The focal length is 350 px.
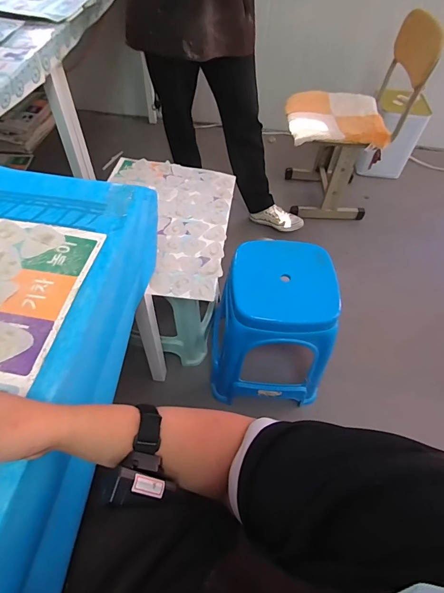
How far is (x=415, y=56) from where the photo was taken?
3.943 ft

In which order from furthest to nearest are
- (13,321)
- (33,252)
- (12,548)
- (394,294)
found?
(394,294) → (33,252) → (13,321) → (12,548)

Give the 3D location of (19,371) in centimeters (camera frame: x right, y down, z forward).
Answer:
(-23.0, 8.5, 39.4)

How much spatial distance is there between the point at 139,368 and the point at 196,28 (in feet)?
3.388

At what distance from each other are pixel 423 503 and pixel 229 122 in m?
1.405

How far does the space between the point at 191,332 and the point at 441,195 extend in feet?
4.889

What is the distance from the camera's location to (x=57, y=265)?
0.483m

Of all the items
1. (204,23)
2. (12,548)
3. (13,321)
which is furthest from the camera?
(204,23)

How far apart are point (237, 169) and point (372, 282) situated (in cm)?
85.0

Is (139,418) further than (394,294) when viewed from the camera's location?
No

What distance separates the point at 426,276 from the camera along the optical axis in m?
1.560

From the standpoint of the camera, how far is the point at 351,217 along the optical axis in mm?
1664

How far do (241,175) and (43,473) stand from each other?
136.9cm

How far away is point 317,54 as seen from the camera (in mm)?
1676

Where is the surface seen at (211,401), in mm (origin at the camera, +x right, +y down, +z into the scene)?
(-38, 368, 1224)

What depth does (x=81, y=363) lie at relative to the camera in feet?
1.398

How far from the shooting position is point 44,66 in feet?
3.122

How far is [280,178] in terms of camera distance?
6.058 ft

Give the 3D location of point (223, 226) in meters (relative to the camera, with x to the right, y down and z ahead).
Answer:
(0.003, -0.198, 0.985)

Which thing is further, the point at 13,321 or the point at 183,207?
the point at 183,207

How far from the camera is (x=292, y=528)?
26.0 centimetres

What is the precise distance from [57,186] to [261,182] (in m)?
1.078

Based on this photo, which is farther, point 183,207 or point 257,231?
point 257,231
